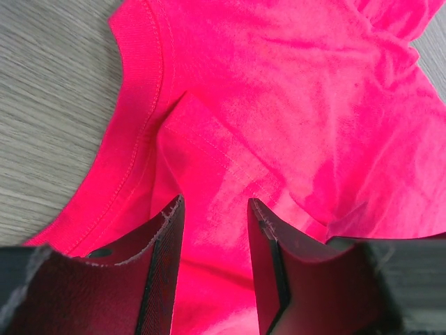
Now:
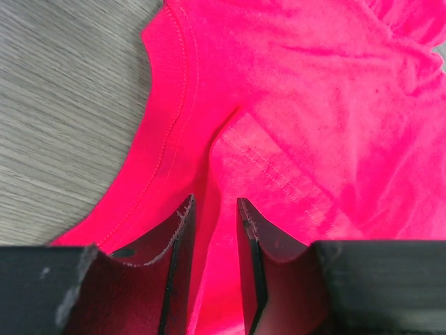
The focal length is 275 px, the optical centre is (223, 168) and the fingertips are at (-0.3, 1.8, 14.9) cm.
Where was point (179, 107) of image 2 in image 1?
[154, 102]
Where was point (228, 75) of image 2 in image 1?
[208, 67]
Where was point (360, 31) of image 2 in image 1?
[340, 23]
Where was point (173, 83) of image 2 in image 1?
[147, 75]
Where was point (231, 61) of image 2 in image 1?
[210, 51]
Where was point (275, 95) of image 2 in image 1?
[256, 89]
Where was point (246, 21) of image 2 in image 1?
[224, 10]
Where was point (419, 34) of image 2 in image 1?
[397, 28]
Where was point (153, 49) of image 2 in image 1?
[121, 37]
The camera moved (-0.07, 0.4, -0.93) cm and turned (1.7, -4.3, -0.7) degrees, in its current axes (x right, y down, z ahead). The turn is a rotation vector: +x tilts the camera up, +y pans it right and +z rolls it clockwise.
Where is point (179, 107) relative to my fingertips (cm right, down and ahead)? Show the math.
In image 1: (154, 102)
Lens distortion: small
Without the rotation = (154, 102) rotated by (-1.7, 4.3, 0.7) degrees = (177, 111)
Disparity in y = 111 - 107 = 4 px, too small to triangulate
Estimated depth ≈ 15.7 cm
Right of the camera = (x - centre x) * depth / focal length = (179 - 223) * 15.7 / 275 = -2.5 cm
Down from the camera = (y - centre y) * depth / focal length = (107 - 168) * 15.7 / 275 = -3.5 cm
From the fingertips = (right, down, depth) - fingertips = (-2.5, -3.5, 15.7) - (-0.3, 1.8, 14.9) = (-2.2, -5.3, 0.8) cm
Between the fingers? no
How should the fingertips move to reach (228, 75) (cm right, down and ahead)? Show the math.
In image 1: (208, 67)
Lens distortion: small
Without the rotation = (208, 67) rotated by (-1.7, 4.3, 0.7) degrees = (230, 76)
Disparity in x = 230 - 228 = 2 px, too small to triangulate
Estimated depth ≈ 17.0 cm
Right of the camera = (x - centre x) * depth / focal length = (228 - 223) * 17.0 / 275 = 0.3 cm
Down from the camera = (y - centre y) * depth / focal length = (75 - 168) * 17.0 / 275 = -5.7 cm
From the fingertips = (right, down, depth) - fingertips = (0.3, -5.7, 17.0) - (-0.3, 1.8, 14.9) = (0.6, -7.5, 2.1) cm
Between the fingers? no
